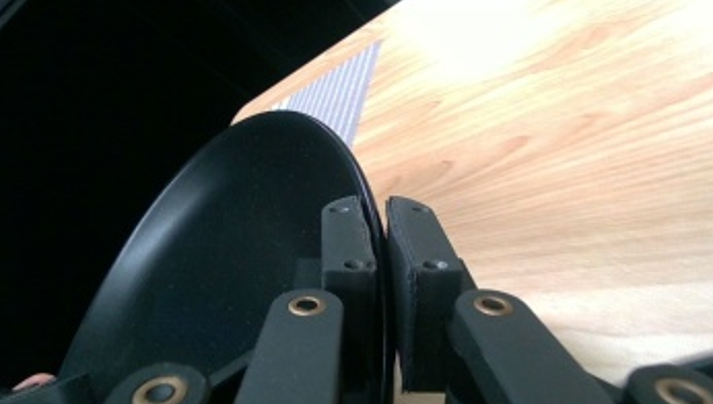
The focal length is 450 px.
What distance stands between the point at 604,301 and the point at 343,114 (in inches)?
11.73

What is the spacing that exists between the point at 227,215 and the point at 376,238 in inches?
5.01

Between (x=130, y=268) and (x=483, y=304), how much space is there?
0.20 m

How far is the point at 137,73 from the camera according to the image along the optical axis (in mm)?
1206

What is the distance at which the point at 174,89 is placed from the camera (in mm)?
1283

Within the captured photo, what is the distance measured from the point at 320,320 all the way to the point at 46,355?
3.907ft

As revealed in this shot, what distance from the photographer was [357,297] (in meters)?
0.08

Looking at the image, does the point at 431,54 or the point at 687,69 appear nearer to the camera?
the point at 687,69

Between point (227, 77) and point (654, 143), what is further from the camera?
point (227, 77)

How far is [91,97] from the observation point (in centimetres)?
111.2

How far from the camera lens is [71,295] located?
3.379 ft

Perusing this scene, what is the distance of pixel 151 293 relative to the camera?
0.711ft

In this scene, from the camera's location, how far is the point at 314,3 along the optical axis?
141.1cm

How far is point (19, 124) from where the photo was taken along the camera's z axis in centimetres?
98.5

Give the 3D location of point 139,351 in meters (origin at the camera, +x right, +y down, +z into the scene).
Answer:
(-0.104, 0.071, 0.207)

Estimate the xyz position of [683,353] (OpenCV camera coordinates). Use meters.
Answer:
(0.110, 0.051, 0.155)

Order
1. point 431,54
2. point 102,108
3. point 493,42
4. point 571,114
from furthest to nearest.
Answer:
point 102,108, point 431,54, point 493,42, point 571,114

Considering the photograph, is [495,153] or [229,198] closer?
[229,198]

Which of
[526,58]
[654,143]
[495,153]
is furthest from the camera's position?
[526,58]

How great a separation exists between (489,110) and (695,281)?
15.6 cm

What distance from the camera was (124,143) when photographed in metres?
1.16

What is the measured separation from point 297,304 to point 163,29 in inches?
56.86

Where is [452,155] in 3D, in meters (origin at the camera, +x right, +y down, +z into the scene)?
(0.061, -0.029, 0.289)
